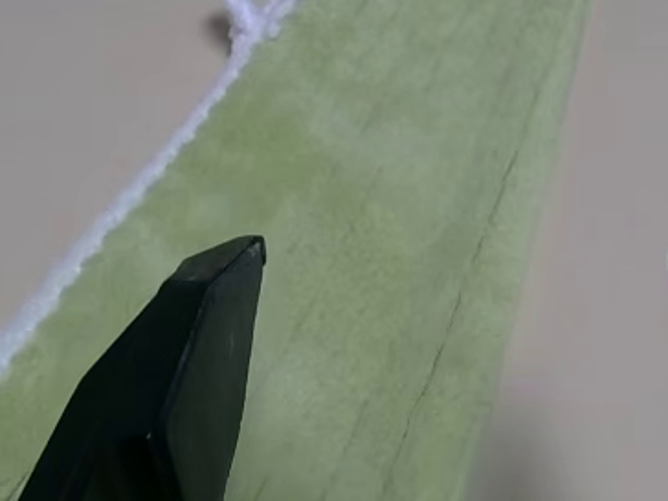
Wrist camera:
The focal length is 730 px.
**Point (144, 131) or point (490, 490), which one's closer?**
Point (490, 490).

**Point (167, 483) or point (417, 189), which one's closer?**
Point (167, 483).

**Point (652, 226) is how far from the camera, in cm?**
Around 23.6 centimetres.

